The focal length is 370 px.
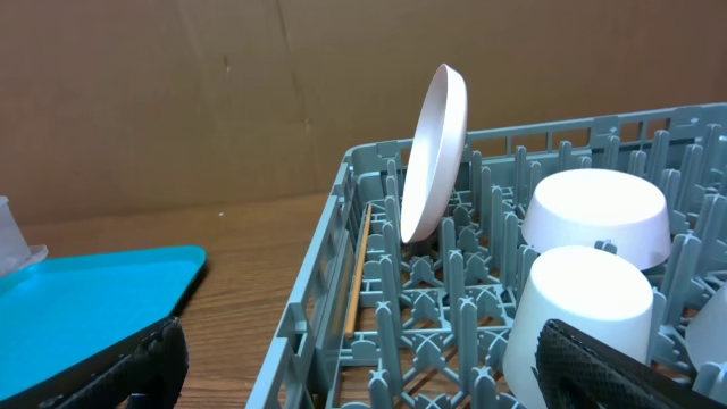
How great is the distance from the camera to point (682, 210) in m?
0.396

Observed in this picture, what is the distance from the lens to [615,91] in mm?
537

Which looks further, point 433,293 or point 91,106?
point 91,106

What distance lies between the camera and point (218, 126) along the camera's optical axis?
0.607 meters

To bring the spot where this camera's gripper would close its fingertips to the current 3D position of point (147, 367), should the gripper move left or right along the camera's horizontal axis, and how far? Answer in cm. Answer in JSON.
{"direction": "left", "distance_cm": 4.5}

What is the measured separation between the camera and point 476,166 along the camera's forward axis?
453 mm

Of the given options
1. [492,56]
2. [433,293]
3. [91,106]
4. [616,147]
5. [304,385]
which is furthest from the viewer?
[91,106]

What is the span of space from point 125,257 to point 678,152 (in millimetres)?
747

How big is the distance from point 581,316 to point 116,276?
21.32 inches

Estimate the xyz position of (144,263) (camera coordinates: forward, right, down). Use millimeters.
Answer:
(512, -301, 84)

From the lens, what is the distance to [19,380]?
1.140 ft

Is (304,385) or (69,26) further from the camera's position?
(69,26)

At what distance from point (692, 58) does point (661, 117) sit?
0.141m

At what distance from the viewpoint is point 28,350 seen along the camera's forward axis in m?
0.385

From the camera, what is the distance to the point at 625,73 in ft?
1.721

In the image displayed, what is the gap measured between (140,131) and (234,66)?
0.689ft

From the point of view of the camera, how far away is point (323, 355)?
0.856 ft

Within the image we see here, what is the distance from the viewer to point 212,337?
36.2 centimetres

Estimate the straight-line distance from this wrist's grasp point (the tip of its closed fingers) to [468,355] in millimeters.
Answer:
172

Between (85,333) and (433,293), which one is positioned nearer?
(433,293)

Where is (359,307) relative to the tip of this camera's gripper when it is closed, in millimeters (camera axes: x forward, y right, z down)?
(267, -1, 68)

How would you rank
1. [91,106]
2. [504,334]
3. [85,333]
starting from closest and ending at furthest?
[504,334]
[85,333]
[91,106]

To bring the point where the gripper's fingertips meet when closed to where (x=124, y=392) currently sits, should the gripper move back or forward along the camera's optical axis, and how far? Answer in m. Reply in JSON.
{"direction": "back", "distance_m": 0.023}

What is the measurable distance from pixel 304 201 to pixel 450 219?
0.356 metres

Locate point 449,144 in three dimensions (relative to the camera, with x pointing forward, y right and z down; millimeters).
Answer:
(294, 71, -46)

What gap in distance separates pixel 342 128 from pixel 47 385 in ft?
1.826

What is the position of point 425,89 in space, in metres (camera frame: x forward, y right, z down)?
(0.560, 0.099, -0.173)
